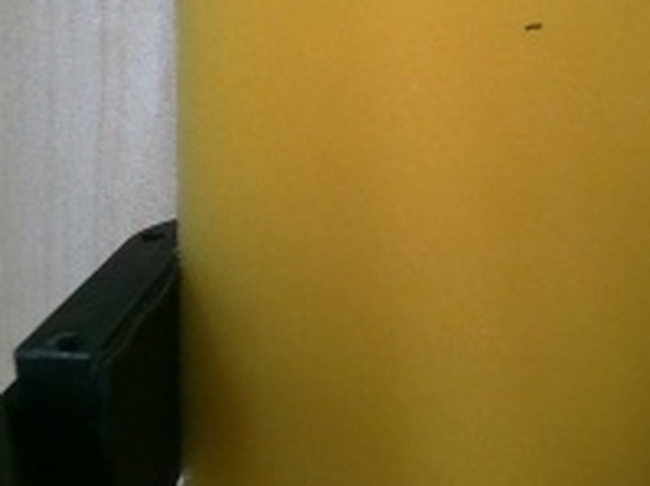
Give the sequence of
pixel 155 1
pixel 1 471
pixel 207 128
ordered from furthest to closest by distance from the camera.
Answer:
pixel 155 1 → pixel 207 128 → pixel 1 471

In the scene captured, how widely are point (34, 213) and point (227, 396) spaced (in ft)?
0.20

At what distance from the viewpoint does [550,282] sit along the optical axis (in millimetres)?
75

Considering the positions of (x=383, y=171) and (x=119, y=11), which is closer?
(x=383, y=171)

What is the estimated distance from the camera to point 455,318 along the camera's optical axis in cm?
7.7

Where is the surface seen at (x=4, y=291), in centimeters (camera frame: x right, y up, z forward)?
(-5.3, -0.8, 12.5)

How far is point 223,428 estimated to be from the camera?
0.265 feet

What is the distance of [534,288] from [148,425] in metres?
0.04

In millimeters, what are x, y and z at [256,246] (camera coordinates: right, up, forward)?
(-7, 0, 81)

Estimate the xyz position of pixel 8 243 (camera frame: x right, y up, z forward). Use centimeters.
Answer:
(-5.3, 0.0, 12.6)

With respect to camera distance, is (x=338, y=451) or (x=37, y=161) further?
(x=37, y=161)

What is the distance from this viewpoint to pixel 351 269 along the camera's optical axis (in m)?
0.08

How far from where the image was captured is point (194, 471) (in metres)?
0.08

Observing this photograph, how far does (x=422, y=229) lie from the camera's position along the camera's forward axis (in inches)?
3.05

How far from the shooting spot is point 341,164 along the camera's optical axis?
0.260ft

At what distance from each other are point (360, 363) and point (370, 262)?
0.43 inches

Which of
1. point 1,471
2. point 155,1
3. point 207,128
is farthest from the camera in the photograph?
point 155,1

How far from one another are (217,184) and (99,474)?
0.03 metres

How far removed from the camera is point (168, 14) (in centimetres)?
12.4

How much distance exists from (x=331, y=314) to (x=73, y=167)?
0.217 feet

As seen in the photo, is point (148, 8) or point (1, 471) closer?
point (1, 471)

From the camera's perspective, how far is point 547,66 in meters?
0.08
